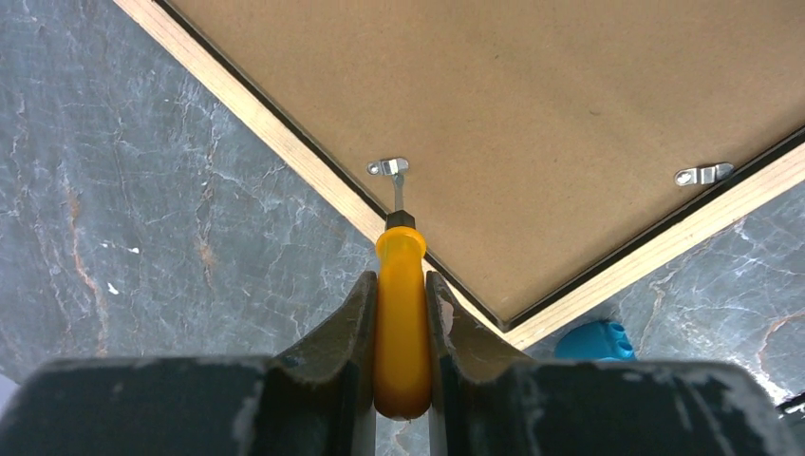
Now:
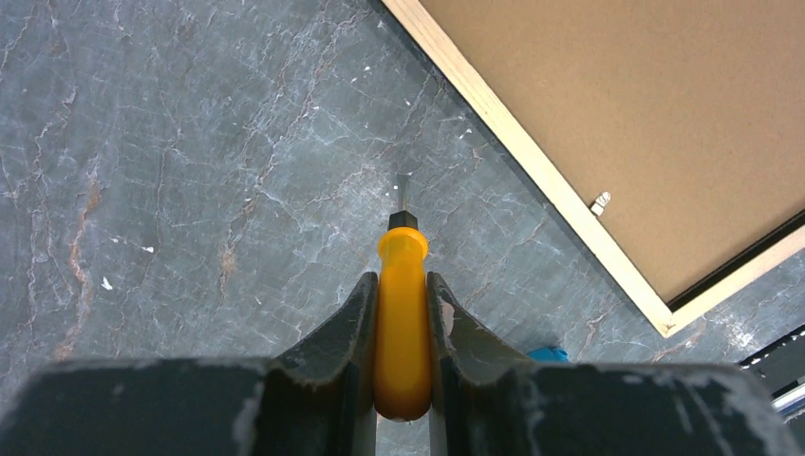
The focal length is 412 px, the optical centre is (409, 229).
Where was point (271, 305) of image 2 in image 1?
[260, 296]
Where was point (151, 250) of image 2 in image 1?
[136, 251]
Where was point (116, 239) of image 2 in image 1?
[105, 244]
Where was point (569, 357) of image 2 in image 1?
[629, 333]
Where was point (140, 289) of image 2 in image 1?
[141, 291]
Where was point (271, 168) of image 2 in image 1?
[216, 143]
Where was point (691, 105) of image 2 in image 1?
out of view
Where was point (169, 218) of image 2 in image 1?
[141, 215]
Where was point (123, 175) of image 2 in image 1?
[89, 177]
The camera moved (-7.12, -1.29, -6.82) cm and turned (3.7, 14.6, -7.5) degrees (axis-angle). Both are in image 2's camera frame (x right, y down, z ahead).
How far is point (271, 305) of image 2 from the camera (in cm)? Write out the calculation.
Same point in image 1: (260, 296)
Lens distortion: small
With the camera's turn undone = (260, 296) rotated by (-3.7, -14.6, 7.5) degrees = (112, 305)
Parallax in x = 112 - 271 = -159 px
Pixels from centre = 112 - 409 = -297 px
Depth = (focal length * move right - pixels from centre * move ahead) / parallax = (412 * (-7.12) - (-297) * (-6.82)) / (-159) = (-2933.44 - 2025.54) / (-159) = -4958.98 / (-159) = 31.2 cm
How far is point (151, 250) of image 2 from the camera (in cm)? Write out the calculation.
Same point in image 1: (136, 251)
Lens distortion: small
With the camera's turn undone = (136, 251) rotated by (-3.7, -14.6, 7.5) degrees = (-54, 234)
Parallax in x = -54 - 151 = -205 px
Pixels from centre = -54 - 409 = -463 px
Depth = (focal length * move right - pixels from centre * move ahead) / parallax = (412 * (-7.12) - (-463) * (-6.82)) / (-205) = (-2933.44 - 3157.66) / (-205) = -6091.1 / (-205) = 29.7 cm
